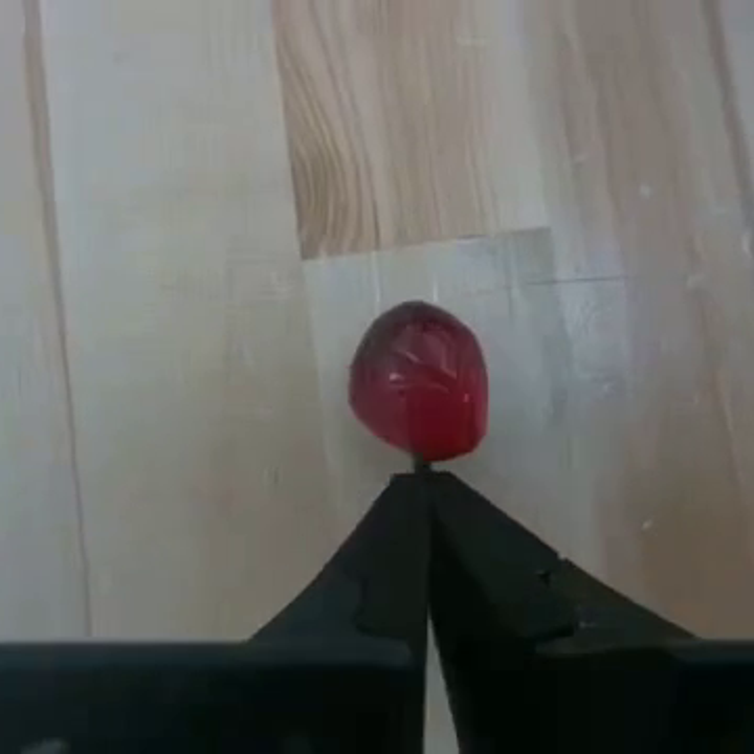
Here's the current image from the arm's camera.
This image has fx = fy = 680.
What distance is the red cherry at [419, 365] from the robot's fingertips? Approx. 23 millimeters.
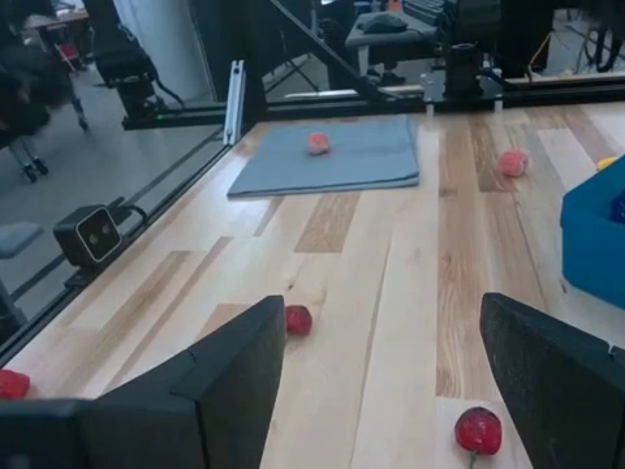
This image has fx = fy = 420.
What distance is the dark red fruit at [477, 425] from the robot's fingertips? Approx. 144 millimeters.
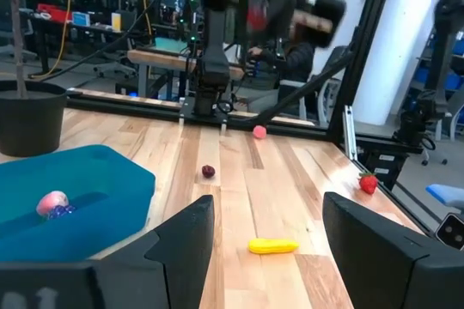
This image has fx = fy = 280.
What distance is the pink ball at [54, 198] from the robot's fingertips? Approx. 310 millimeters.
